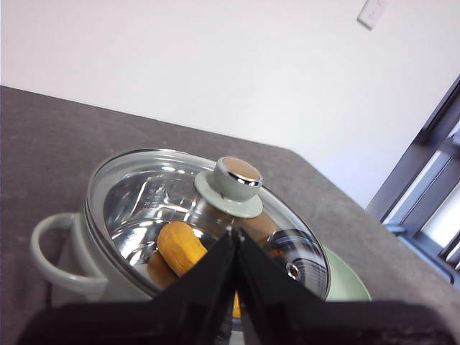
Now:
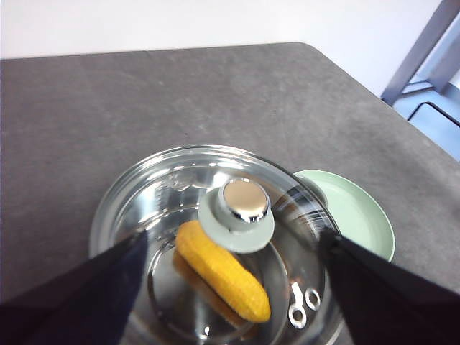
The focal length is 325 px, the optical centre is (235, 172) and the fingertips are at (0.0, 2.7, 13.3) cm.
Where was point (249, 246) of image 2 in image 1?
[238, 212]
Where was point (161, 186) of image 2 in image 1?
[155, 188]
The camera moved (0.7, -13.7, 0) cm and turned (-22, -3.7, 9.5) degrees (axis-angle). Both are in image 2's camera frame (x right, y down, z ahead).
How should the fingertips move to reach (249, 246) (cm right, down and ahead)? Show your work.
Same point in image 1: (238, 212)
Lens distortion: small
Without the rotation = (238, 212) rotated by (22, 3.7, -9.5) degrees = (256, 83)
Shift in y = 83 - 246 = -163 px
Pixels from centre = 83 - 172 = -89 px
Depth = (focal length * move down - pixels from centre * move ahead) / shift = (325 * (-13.7) - (-89) * 0) / (-163) = (-4452.5 - 0) / (-163) = -4452.5 / (-163) = 27.3 cm
Right of the camera = (x - centre x) * depth / focal length = (249 - 235) * 27.3 / 325 = 1.2 cm
Down from the camera = (y - centre y) * depth / focal length = (246 - 172) * 27.3 / 325 = 6.2 cm
From the fingertips = (right, down, depth) - fingertips = (1.2, 6.2, 27.3) - (0.0, 2.7, 13.3) = (1.2, 3.5, 14.0) cm
Between the fingers? no
